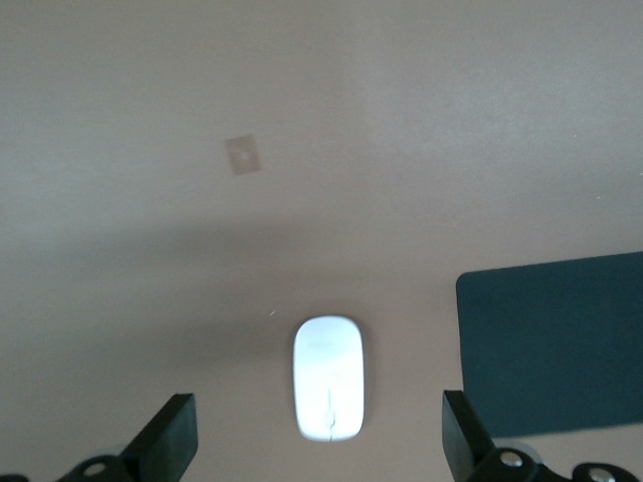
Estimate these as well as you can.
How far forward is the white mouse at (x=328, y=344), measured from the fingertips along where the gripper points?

7.5 inches

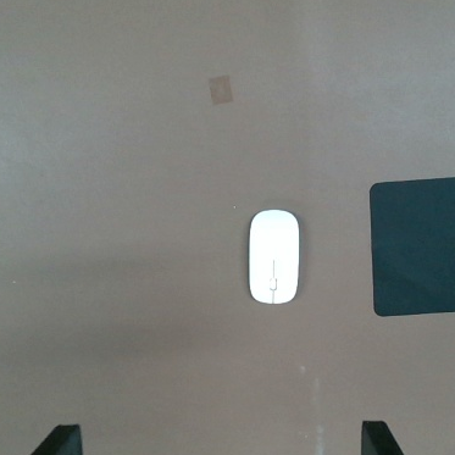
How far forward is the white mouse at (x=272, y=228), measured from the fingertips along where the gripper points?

15.7 inches

